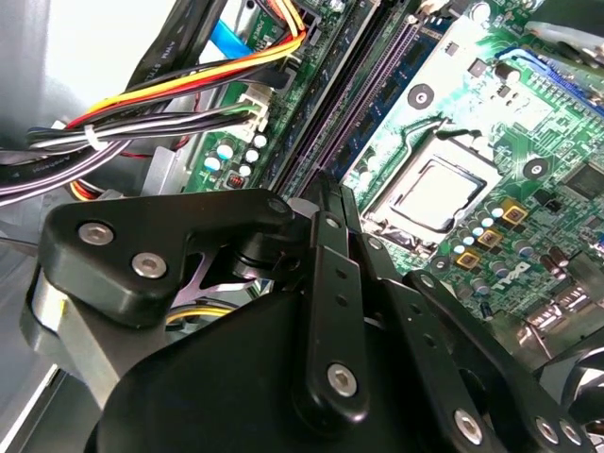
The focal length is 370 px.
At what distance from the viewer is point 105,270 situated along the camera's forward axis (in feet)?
0.221

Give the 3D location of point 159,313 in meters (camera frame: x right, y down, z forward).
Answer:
(-0.027, 0.017, 0.072)

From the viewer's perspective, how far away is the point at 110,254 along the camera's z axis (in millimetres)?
71

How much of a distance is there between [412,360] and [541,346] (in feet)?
0.722

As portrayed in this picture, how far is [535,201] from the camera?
0.203 metres

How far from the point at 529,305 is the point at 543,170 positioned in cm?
10.5

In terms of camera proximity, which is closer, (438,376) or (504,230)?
(438,376)

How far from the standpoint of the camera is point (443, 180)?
0.192 meters

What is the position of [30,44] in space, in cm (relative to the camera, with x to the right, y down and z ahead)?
(-13.0, -8.7, 17.8)

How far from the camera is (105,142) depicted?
0.130m

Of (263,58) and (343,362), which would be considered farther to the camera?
(263,58)

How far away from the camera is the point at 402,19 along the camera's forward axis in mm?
151

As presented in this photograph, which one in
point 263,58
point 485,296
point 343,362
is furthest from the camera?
point 485,296

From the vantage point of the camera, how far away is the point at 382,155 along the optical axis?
0.188 m

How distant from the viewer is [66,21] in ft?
0.565

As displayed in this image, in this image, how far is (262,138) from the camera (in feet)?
0.570

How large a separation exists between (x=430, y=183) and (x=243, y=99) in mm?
104

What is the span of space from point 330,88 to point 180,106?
72mm

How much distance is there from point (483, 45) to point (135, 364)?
0.174 m

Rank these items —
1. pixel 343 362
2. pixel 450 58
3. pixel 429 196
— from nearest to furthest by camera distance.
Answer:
1. pixel 343 362
2. pixel 450 58
3. pixel 429 196

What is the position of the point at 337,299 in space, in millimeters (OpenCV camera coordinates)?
(8, 17, 85)

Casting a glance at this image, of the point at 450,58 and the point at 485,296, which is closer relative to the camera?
the point at 450,58

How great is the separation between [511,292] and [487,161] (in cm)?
10.5
